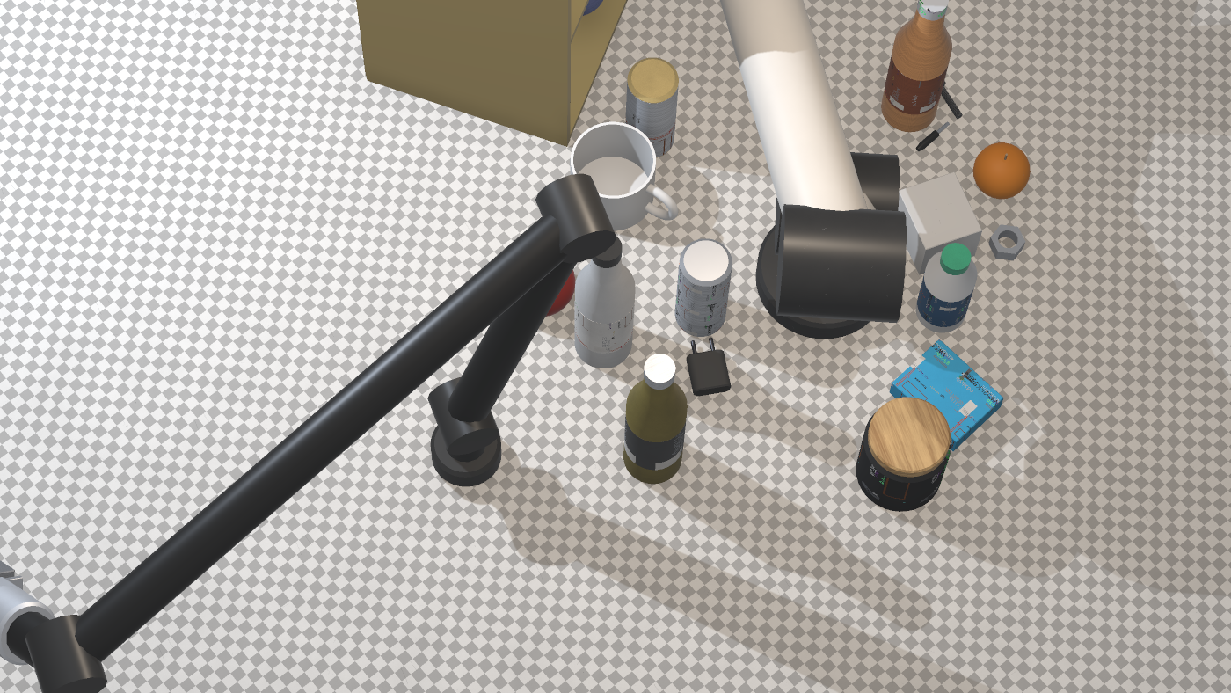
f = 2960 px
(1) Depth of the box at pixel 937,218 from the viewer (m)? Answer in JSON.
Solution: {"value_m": 3.06}
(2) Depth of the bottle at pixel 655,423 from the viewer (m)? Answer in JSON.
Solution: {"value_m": 2.87}
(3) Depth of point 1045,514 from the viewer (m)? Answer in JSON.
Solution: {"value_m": 3.00}
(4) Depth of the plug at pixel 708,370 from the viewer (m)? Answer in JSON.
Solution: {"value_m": 3.03}
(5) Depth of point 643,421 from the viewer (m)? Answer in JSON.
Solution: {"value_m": 2.87}
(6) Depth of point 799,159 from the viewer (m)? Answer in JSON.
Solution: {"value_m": 2.84}
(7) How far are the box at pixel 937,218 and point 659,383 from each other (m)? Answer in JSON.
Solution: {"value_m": 0.42}
